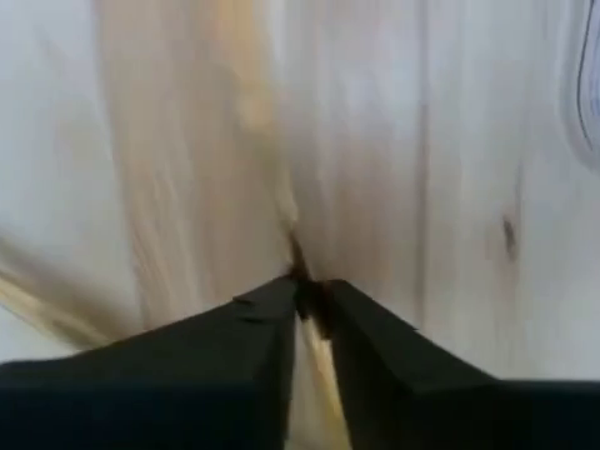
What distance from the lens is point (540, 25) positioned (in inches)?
3.83

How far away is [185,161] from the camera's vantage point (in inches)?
3.78

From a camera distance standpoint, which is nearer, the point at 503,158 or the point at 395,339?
the point at 395,339

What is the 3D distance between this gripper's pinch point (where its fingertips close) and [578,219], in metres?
0.072

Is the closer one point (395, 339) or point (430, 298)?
point (395, 339)

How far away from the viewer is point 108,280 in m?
0.101

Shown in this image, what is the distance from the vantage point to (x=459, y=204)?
10.4cm

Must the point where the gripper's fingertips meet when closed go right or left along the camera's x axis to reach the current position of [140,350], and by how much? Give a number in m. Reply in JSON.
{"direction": "left", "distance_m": 0.027}

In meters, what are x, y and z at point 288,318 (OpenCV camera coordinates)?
(-0.002, 0.019, 0.081)

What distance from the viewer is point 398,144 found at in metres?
0.100

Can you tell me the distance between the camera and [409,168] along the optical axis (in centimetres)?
10.1

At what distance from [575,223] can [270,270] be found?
0.263 ft

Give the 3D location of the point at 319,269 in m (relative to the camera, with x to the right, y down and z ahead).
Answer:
(0.005, 0.011, 0.106)

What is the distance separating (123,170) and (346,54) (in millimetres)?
59

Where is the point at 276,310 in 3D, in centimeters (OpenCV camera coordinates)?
(-0.5, 1.8, 8.3)

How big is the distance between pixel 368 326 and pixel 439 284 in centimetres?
4.1

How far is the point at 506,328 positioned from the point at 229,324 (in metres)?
0.082

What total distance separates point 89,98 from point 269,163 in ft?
0.145

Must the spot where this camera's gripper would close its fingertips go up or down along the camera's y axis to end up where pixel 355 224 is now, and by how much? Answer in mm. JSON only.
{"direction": "up", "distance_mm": 19}

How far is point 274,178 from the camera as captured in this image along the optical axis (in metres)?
0.099

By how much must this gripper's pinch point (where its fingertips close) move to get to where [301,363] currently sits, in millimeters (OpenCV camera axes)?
(-3, 19, 2)

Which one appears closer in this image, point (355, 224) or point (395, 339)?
point (395, 339)

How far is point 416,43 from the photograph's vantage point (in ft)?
0.310

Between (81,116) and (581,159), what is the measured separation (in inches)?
4.82

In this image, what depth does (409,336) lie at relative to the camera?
73 mm
